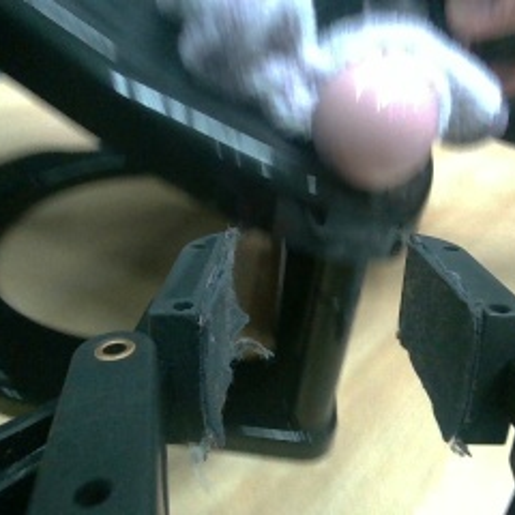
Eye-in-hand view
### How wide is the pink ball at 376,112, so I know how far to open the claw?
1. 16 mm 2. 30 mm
2

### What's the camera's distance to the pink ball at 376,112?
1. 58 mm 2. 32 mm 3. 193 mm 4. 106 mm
4

